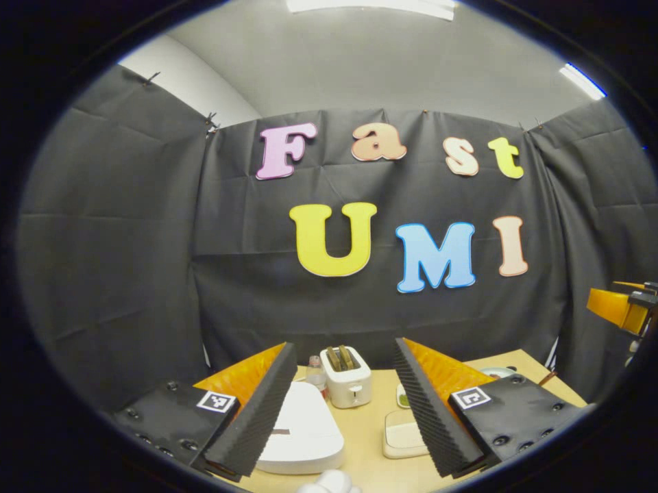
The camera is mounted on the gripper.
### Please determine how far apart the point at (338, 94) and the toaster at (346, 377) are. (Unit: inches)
About 132 in

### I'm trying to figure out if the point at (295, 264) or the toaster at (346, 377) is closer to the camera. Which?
The toaster at (346, 377)

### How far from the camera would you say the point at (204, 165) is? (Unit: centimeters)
About 106 cm

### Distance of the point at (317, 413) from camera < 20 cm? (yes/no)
No

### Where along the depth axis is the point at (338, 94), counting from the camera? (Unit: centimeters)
About 234 cm

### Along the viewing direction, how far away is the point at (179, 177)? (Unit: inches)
About 36 in

